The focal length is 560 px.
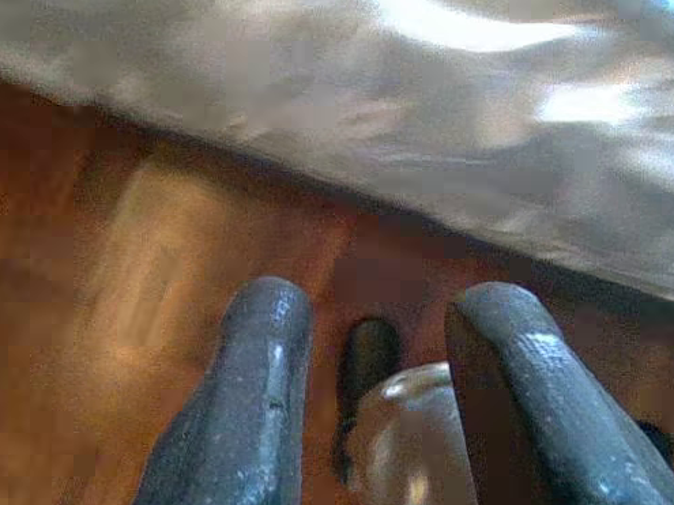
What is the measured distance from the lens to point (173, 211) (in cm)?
68.9

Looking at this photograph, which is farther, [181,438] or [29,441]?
[29,441]

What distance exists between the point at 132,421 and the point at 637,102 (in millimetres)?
657

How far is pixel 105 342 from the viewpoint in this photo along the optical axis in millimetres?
692

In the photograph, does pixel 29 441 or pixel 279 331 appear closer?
pixel 279 331

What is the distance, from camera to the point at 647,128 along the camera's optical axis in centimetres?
24.7

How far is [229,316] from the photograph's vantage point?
0.09m

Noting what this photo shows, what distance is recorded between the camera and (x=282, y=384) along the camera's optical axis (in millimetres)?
69

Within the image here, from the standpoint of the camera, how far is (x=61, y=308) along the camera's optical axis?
69.8 centimetres

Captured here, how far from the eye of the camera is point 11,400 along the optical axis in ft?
2.30

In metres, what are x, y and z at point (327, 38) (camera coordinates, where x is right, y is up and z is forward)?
(-0.005, 0.103, 0.270)

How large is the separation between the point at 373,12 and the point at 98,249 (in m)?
0.56

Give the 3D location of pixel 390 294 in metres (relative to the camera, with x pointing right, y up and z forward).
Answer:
(0.065, -0.053, 0.681)

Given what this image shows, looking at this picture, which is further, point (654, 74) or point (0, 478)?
point (0, 478)

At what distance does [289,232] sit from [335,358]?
16.9 centimetres

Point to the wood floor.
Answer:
(23, 362)

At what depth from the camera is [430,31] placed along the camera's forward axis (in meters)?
0.25
